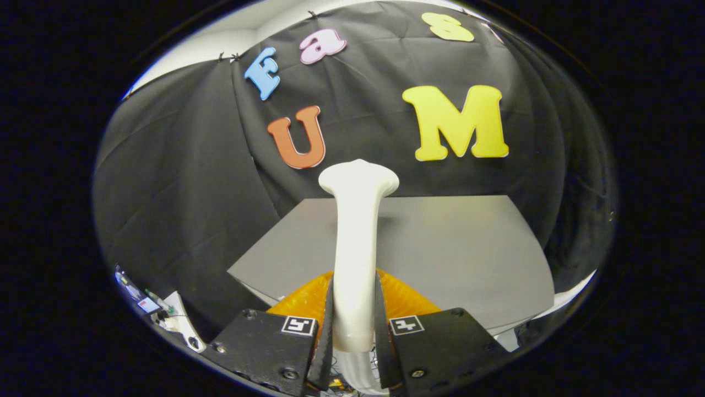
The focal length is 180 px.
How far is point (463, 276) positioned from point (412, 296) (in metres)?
0.133

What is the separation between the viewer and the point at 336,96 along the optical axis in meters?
0.538

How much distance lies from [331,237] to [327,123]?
52.1 cm

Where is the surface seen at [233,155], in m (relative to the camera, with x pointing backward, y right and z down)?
(-0.624, -0.549, -0.236)

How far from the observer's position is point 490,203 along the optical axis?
0.976 ft

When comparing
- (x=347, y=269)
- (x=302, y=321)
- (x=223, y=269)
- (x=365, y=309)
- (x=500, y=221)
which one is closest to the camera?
(x=302, y=321)

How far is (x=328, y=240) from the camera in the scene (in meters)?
0.304

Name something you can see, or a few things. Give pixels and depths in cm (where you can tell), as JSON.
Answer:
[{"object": "white garment steamer", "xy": [357, 242], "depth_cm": 13.4}, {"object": "orange garment", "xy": [308, 300], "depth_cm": 9.2}, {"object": "black cloth wall", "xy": [182, 182]}, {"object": "grey table", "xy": [462, 248], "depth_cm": 22.0}]

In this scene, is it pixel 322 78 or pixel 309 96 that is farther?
pixel 309 96

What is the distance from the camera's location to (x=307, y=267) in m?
0.246

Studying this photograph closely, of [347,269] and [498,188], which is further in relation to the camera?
[498,188]

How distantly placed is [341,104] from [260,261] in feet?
2.022

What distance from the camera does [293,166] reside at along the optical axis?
761 millimetres

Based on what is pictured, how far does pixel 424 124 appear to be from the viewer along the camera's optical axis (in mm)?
528

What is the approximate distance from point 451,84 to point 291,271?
0.741 metres

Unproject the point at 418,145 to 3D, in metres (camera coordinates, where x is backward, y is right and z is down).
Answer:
(-0.584, 0.222, -0.232)

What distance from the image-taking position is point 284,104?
0.587 meters

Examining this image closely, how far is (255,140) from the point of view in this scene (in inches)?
26.37
